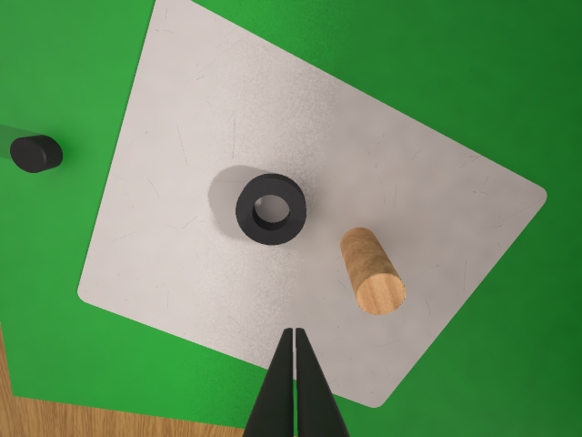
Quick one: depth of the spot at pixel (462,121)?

Depth: 25.6 cm.

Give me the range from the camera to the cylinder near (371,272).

It's roughly 21.5 cm from the lens.

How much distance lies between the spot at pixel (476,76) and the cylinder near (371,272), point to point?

~17.5 cm

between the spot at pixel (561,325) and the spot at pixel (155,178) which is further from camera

The spot at pixel (561,325) is farther.

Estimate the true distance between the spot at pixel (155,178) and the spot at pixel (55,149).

About 8.1 cm.

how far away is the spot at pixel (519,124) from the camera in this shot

It's 25.6 cm away.

